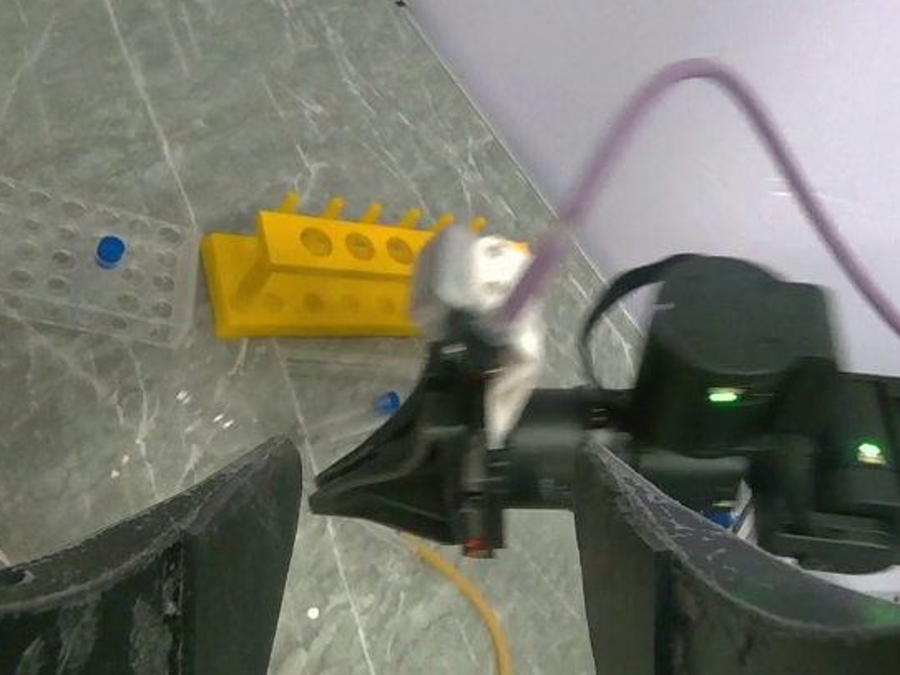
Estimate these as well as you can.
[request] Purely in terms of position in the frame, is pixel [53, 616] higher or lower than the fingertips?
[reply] Lower.
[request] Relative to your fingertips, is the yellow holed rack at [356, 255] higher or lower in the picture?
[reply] Higher.
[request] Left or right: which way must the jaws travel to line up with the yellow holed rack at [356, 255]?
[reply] Left.
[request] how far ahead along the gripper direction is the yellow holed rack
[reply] Approximately 0.289 m.
